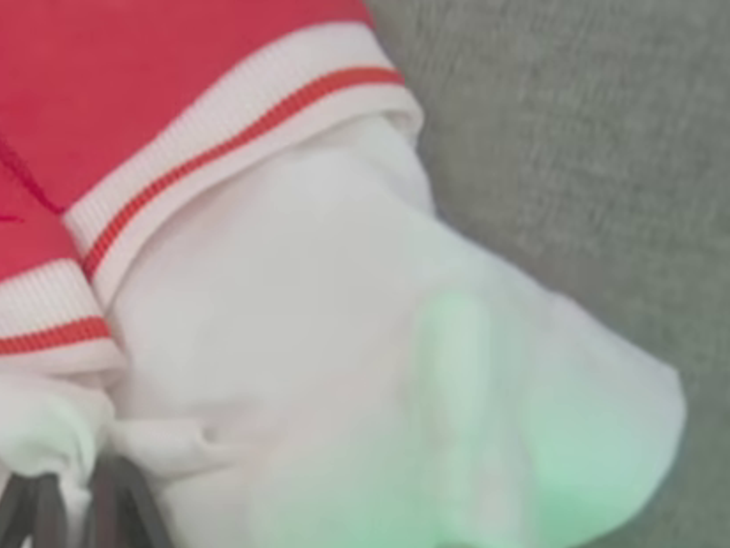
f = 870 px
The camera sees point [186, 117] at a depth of 14 cm.
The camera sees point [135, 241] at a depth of 13 cm.
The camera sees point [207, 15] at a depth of 15 cm.
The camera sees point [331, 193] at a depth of 13 cm.
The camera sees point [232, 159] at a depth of 13 cm.
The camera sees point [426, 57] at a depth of 16 cm.
